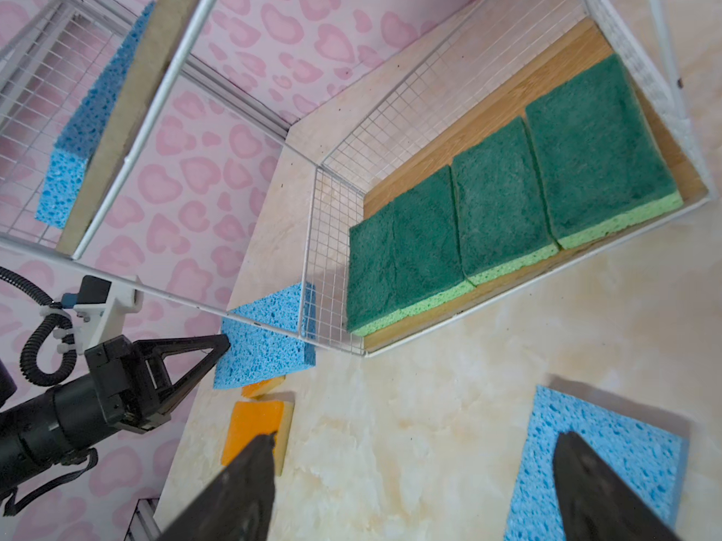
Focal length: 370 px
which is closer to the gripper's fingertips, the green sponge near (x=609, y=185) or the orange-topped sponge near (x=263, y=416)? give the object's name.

the green sponge

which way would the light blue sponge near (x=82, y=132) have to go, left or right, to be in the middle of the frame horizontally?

right

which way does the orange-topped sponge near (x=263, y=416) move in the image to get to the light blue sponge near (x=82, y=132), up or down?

up

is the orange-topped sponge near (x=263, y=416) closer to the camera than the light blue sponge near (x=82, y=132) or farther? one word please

farther

